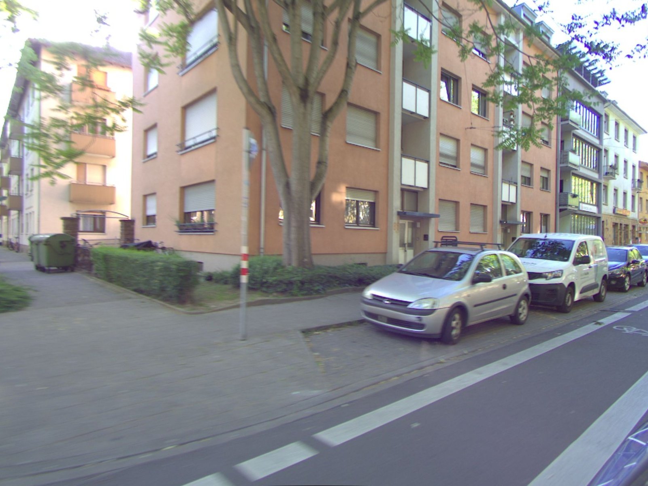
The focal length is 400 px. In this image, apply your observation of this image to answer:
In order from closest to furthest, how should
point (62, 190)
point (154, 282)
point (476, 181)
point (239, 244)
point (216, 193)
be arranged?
point (154, 282)
point (239, 244)
point (216, 193)
point (476, 181)
point (62, 190)

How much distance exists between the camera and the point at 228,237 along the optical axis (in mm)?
12141

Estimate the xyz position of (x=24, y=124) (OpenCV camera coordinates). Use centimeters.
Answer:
(-612, -233, 811)

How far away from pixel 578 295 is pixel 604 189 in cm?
3111

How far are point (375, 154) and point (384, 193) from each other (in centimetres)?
144

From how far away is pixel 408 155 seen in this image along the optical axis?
18.0 meters

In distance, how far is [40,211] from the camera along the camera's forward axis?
22.6 metres

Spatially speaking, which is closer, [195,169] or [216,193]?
[216,193]

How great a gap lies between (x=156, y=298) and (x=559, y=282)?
29.2 feet

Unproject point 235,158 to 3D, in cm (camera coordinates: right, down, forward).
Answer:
(-264, -243, 1186)

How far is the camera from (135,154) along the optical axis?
18.9m

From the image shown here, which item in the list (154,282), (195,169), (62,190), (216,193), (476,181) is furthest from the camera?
(62,190)

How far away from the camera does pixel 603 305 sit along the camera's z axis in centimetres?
1034

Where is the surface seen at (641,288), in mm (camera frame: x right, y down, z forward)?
(10938, 1492, 14045)

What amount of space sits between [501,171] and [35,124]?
2019cm

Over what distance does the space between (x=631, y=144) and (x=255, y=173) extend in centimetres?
4492

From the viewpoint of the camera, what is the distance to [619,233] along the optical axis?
39.2 meters

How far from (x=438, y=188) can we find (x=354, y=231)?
5.66 meters

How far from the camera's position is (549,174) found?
27.0 metres

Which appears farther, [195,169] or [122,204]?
[122,204]

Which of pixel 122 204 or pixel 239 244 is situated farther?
pixel 122 204

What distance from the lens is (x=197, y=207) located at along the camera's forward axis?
557 inches

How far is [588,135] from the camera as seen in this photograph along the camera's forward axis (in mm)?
31207
